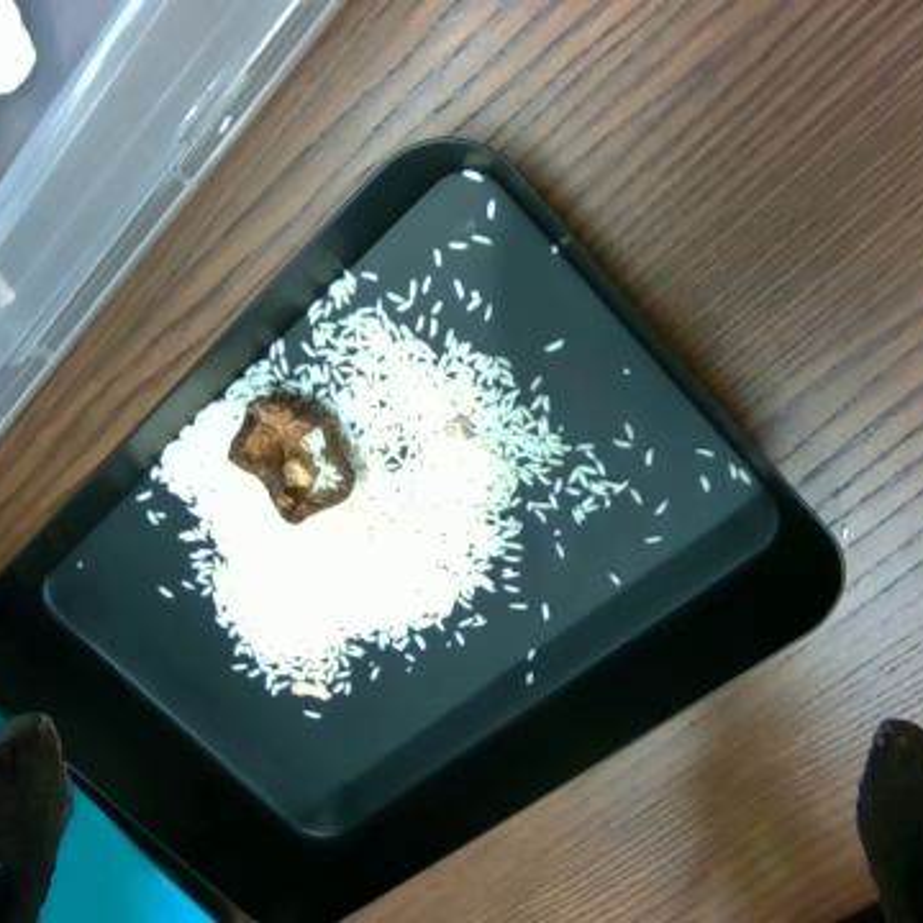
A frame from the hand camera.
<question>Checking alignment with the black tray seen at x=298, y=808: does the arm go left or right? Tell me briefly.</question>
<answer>From the hand's current position, the black tray seen at x=298, y=808 is to the left.</answer>
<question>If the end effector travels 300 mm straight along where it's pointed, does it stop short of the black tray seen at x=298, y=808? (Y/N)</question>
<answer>N.</answer>
